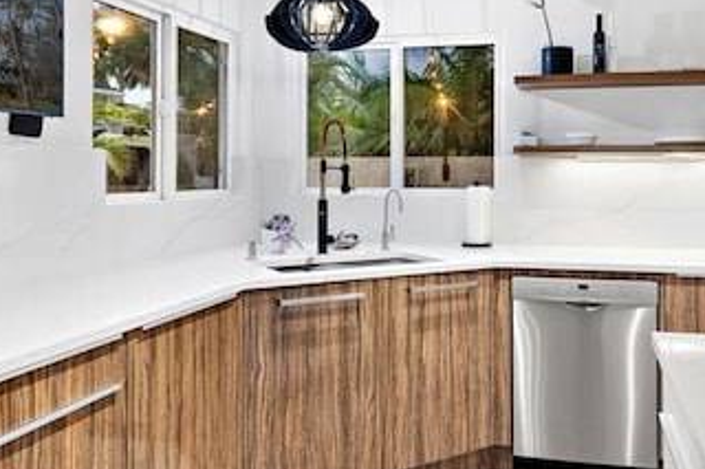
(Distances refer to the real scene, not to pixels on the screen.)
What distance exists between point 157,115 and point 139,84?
6.7 inches

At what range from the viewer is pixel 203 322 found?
245 cm

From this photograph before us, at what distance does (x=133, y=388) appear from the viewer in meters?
2.08

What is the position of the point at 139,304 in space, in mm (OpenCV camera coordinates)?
(-595, 192, 2176)

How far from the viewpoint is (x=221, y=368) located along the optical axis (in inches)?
102

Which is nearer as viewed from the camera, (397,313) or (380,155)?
(397,313)

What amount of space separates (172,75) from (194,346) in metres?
1.51

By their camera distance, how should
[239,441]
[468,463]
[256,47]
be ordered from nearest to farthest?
1. [239,441]
2. [468,463]
3. [256,47]

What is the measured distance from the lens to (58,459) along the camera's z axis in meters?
1.80

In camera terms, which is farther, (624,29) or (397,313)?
(624,29)

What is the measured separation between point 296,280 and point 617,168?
1910mm

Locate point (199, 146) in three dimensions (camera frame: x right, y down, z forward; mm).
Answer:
(-752, -447, 3720)

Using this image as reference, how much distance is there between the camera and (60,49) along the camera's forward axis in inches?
102

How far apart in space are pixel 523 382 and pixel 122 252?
5.76ft

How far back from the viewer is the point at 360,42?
3103 millimetres

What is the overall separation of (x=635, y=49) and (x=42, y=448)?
3206 millimetres

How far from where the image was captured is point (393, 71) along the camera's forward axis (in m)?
4.01

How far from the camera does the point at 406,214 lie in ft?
13.1

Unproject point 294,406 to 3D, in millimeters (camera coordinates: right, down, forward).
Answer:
(-208, 629, 2848)

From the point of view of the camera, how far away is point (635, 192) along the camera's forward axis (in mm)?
3695

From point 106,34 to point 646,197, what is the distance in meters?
2.66

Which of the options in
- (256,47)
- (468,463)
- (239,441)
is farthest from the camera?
(256,47)

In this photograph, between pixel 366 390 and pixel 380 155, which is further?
pixel 380 155
